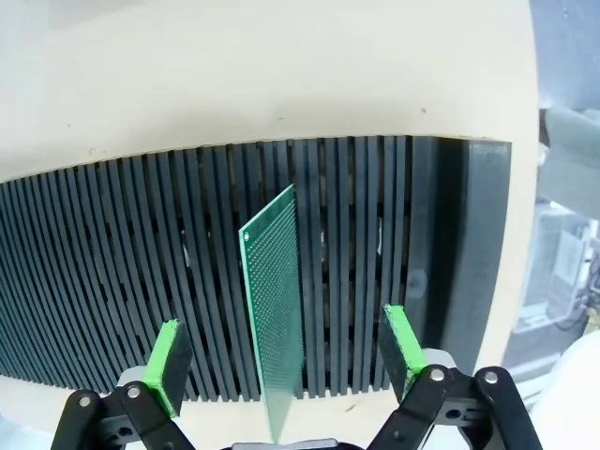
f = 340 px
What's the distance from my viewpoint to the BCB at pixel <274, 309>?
approx. 149 millimeters

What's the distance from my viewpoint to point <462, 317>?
approx. 184 millimeters

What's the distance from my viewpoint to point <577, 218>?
approx. 1140 millimeters

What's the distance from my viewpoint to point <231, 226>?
approx. 182 millimeters

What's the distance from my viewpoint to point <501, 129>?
approx. 194 millimeters

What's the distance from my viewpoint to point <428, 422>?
approx. 75 millimeters

